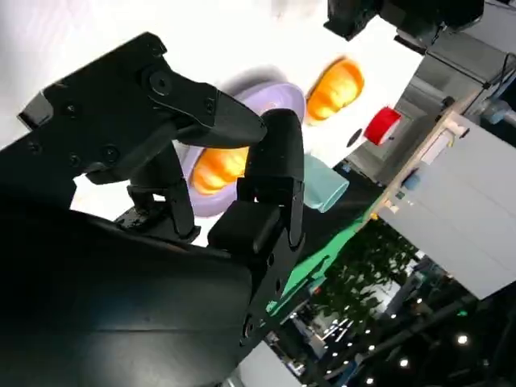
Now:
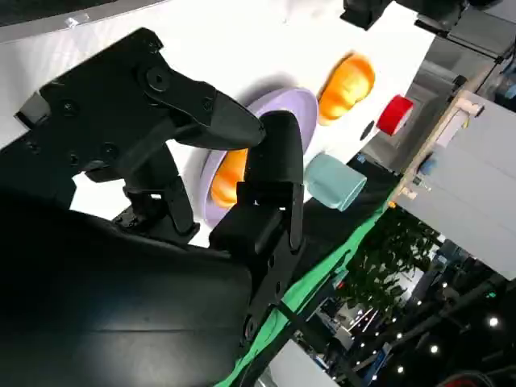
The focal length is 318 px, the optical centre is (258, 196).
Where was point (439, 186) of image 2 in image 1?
[422, 203]
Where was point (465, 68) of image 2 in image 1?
[454, 90]
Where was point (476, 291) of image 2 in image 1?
[448, 309]
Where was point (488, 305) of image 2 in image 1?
[458, 323]
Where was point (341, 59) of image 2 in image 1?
[332, 62]
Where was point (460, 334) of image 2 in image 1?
[430, 350]
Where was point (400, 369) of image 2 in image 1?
[369, 381]
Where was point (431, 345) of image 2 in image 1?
[401, 359]
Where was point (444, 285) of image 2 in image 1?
[419, 300]
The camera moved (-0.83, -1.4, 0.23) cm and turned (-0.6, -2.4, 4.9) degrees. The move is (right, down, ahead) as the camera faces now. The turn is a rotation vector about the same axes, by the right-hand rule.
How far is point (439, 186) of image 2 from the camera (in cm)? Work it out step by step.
Same point in image 1: (422, 203)
Lens distortion: small
Corrected for the turn = (422, 203) rotated by (0.6, 2.4, -4.9) degrees = (439, 185)
Parallax in y = 185 - 186 = -1 px, too small to triangulate
Estimated depth ≈ 238.4 cm
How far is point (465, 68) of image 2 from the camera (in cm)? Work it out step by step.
Same point in image 1: (454, 90)
Lens distortion: small
Corrected for the turn = (454, 90) rotated by (0.6, 2.4, -4.9) degrees = (463, 66)
Parallax in x = 463 - 465 = -2 px, too small to triangulate
Estimated depth ≈ 197.1 cm
